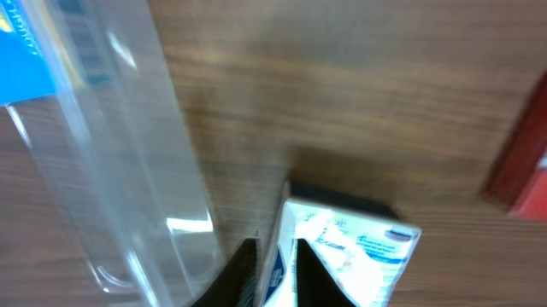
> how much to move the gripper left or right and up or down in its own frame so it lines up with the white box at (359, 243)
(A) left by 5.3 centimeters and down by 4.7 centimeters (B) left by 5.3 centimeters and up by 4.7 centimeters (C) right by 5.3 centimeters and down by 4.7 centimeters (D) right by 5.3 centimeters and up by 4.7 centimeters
C
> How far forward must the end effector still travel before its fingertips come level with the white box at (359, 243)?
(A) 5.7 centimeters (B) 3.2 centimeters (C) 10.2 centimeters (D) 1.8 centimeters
A
